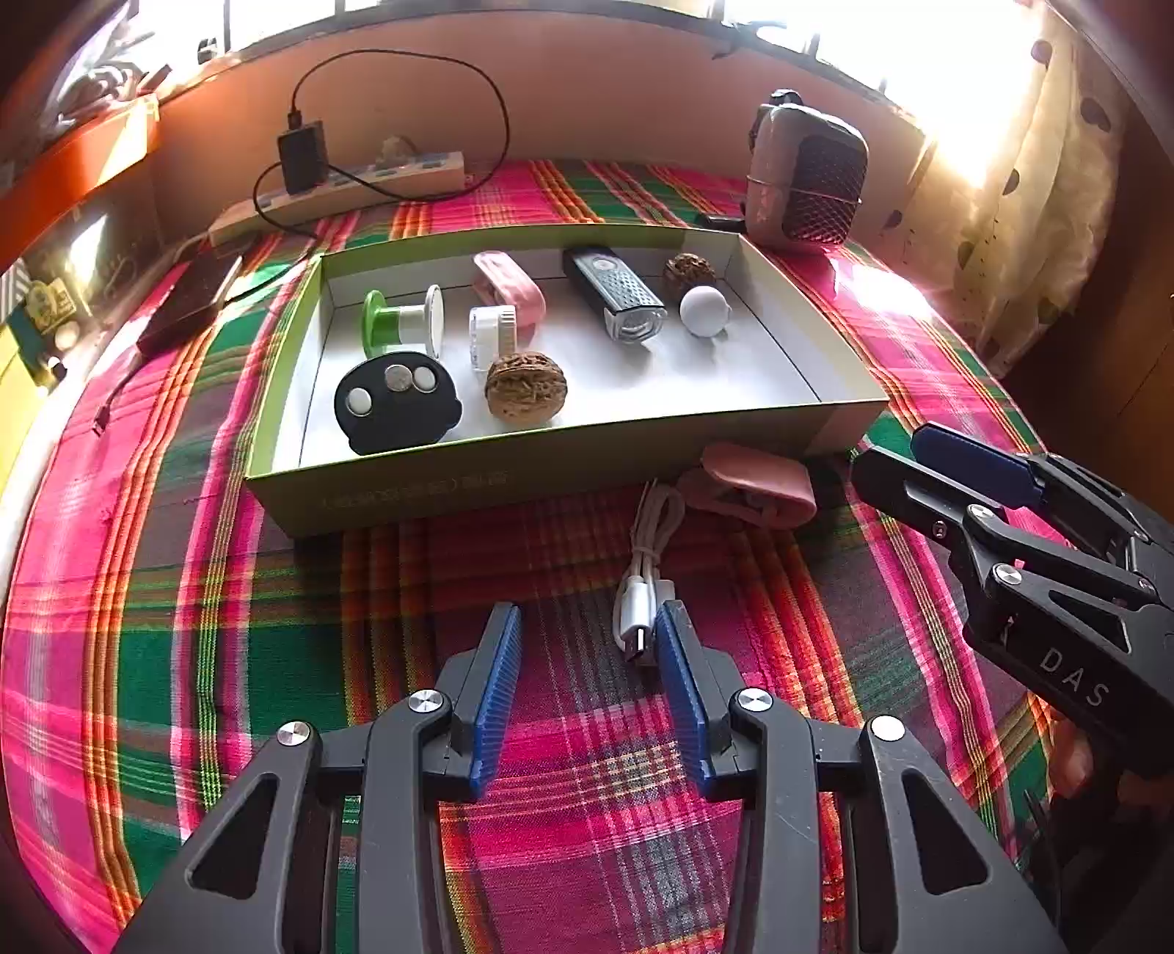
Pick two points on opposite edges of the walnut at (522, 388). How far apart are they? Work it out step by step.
Actual size ≈ 2.9 cm
Opposite edges: (485, 388), (566, 388)
Size in pixels = 566 − 485 = 81 px
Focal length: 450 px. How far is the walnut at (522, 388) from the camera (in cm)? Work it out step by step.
Depth = focal length × actual size ÷ size in pixels = 450 × 2.9 ÷ 81 = 16.1 cm
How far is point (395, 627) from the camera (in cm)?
12.5
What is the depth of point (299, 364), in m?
0.15
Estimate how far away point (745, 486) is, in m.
0.14
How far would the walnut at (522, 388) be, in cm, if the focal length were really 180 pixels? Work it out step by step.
Depth = focal length × actual size ÷ size in pixels = 180 × 2.9 ÷ 81 = 6.4 cm
